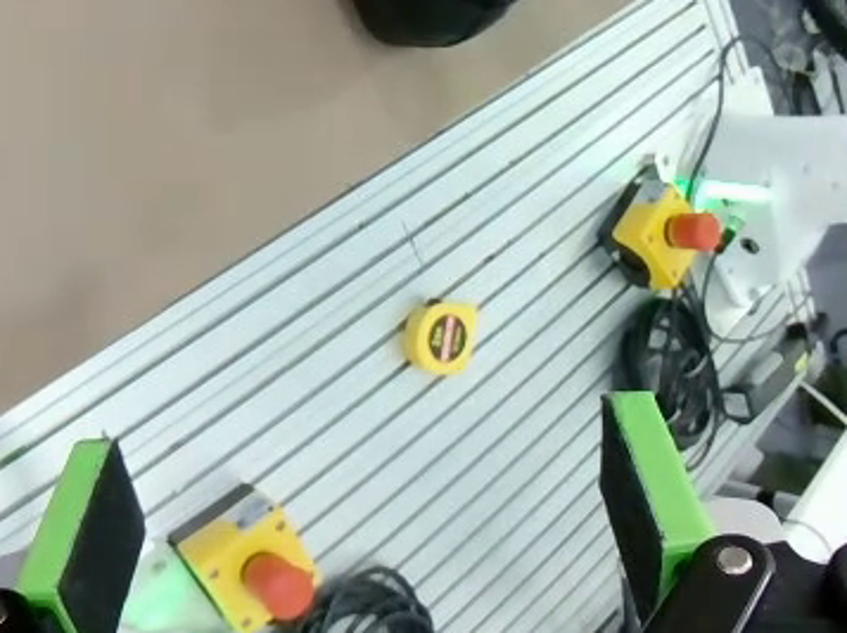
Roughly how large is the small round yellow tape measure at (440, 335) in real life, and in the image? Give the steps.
Physical span ≈ 5.8 cm
Endpoints: (440, 302), (440, 373)
Apparent span = 373 − 302 = 71 px
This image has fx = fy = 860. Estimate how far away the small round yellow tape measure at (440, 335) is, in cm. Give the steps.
Depth = focal length × physical span / apparent span = 860 × 5.8 / 71 = 70.3 cm
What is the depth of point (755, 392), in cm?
92.6
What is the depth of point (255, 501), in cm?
58.7
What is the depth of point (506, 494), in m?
0.763
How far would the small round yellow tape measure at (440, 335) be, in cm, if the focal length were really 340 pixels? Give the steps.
Depth = focal length × physical span / apparent span = 340 × 5.8 / 71 = 27.8 cm
